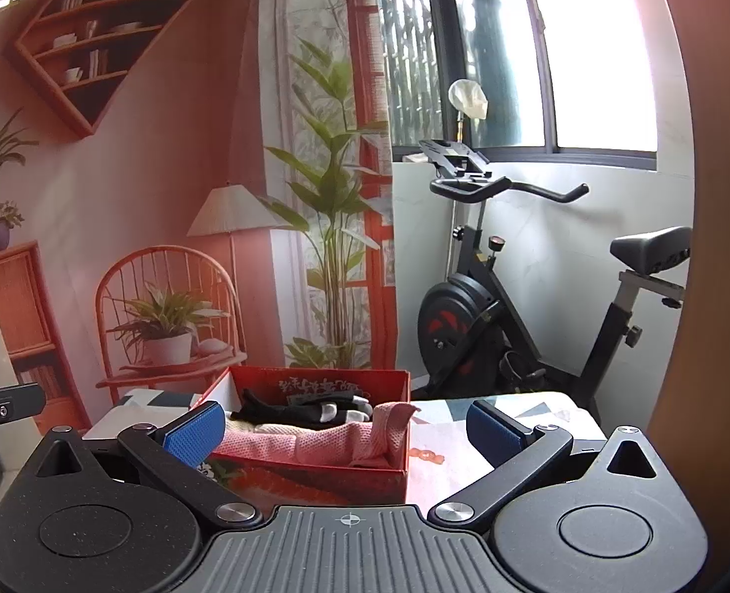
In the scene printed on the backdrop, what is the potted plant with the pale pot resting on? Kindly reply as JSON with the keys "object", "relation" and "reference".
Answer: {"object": "potted plant", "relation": "on", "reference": "chair"}
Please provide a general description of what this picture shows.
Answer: The picture shows a robotic gripper facing a table that holds an open container of fabric items, with a printed scene of a furnished room and a piece of fitness equipment by a window behind it.
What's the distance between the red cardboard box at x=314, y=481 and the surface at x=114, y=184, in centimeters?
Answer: I'd say 86.3 cm.
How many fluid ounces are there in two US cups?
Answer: 16 fluid ounces
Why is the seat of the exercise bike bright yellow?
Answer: The seat of the exercise bike is black, not bright yellow.
